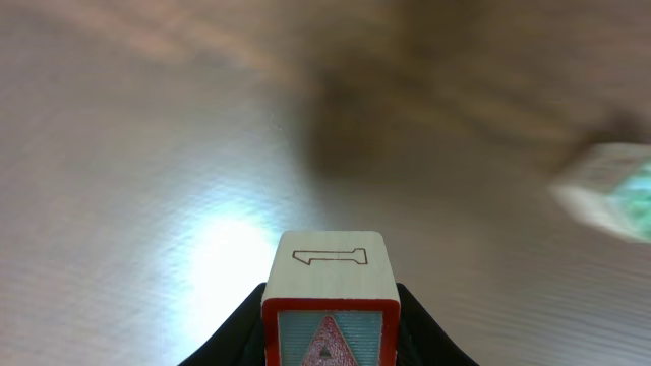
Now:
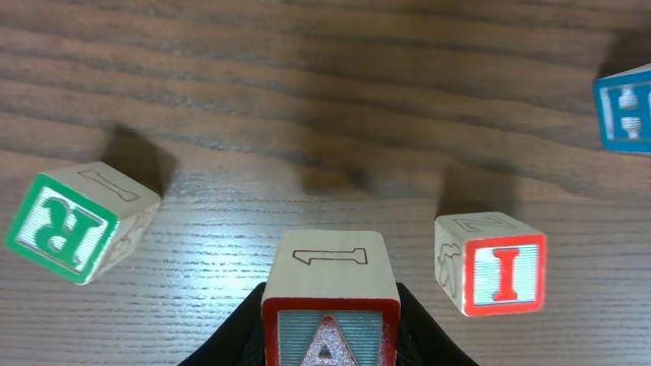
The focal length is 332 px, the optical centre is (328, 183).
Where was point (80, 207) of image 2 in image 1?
out of view
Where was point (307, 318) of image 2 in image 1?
moved
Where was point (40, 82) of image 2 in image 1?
[582, 70]
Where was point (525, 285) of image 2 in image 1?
out of view
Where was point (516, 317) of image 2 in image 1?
out of view
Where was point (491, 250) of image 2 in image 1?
out of view
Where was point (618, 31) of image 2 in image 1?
out of view
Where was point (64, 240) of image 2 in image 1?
out of view
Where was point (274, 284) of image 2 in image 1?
on the gripper
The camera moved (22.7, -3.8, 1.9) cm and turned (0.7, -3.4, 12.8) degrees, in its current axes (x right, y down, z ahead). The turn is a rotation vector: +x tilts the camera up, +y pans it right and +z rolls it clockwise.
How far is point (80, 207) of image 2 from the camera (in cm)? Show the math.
Match in image 1: out of view, so can't triangulate
Estimated depth ≈ 10.7 cm
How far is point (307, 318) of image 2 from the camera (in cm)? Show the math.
Match in image 1: it moved, so can't triangulate
Estimated depth ≈ 6.9 cm
